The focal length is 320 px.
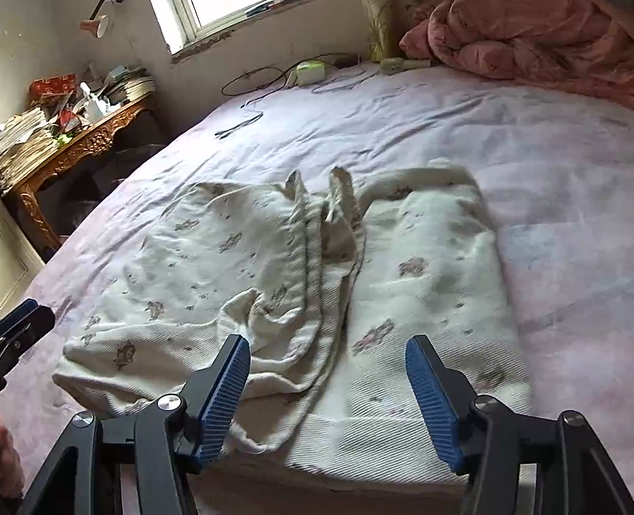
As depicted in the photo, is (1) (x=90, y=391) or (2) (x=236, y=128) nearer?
(1) (x=90, y=391)

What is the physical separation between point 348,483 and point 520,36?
943 millimetres

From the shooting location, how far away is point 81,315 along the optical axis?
1.169ft

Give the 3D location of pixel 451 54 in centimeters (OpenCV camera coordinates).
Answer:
(34.9, -53.7, 66.5)

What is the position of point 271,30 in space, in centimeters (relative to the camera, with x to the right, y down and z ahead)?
(-19.5, -92.0, 104.6)

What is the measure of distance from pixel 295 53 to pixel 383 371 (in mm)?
1290

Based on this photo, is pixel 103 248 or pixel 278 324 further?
pixel 103 248

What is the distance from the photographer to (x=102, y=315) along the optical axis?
0.240 meters

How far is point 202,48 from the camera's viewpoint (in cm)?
114.4

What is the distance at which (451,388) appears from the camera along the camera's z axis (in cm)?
8.0

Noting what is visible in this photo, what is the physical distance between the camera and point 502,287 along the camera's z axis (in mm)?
179

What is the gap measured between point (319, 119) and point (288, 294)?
0.542 metres

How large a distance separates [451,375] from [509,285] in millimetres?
174

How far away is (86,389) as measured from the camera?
17.8 centimetres

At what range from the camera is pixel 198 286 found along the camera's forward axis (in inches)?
9.83

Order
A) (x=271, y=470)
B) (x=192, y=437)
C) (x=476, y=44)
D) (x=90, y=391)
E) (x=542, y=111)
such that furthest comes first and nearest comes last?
1. (x=476, y=44)
2. (x=542, y=111)
3. (x=90, y=391)
4. (x=271, y=470)
5. (x=192, y=437)

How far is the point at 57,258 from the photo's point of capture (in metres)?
0.562
